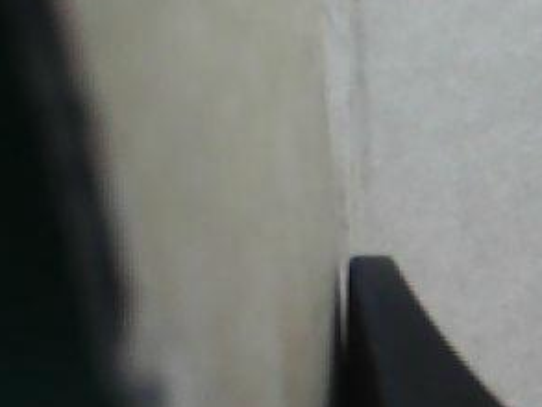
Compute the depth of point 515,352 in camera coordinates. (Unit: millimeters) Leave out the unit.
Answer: 186
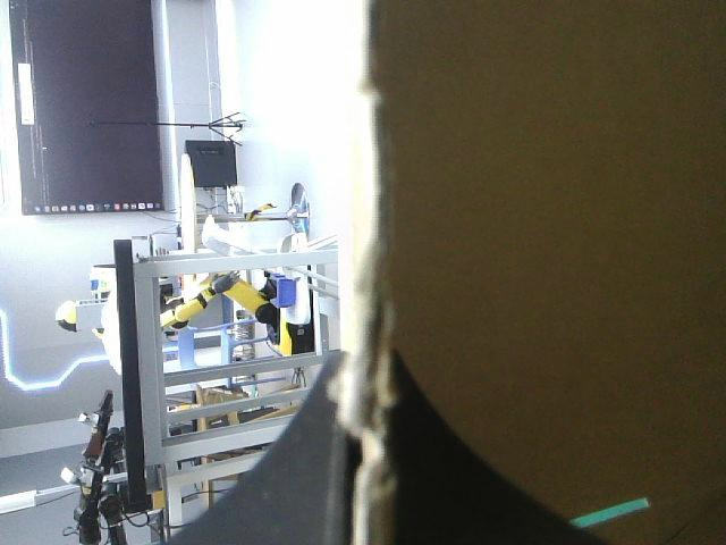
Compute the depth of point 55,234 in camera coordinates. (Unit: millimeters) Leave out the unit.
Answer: 4772
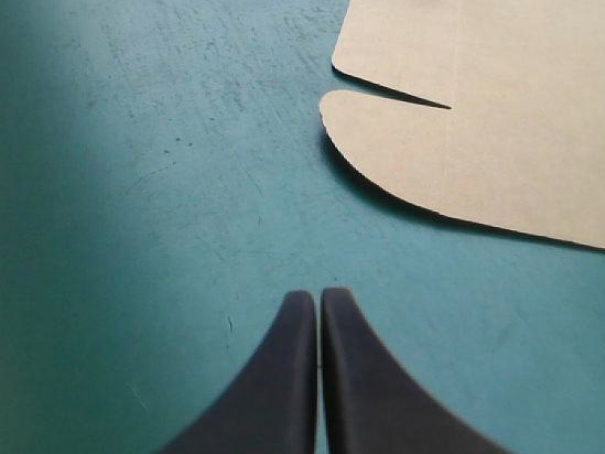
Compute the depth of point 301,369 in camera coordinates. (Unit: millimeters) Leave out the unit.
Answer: 86
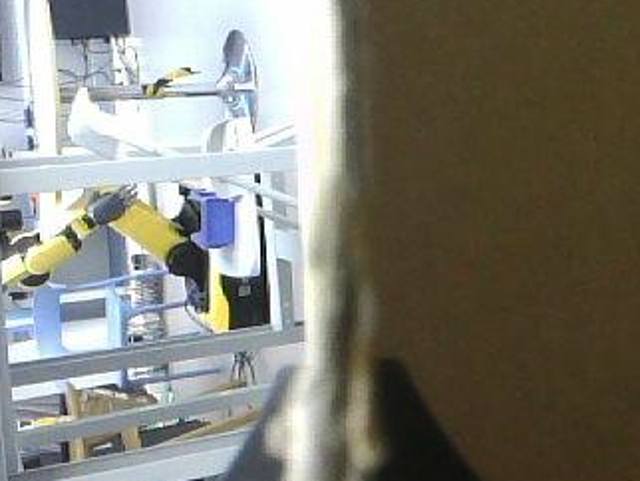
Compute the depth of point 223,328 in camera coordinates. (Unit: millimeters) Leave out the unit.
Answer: 3279
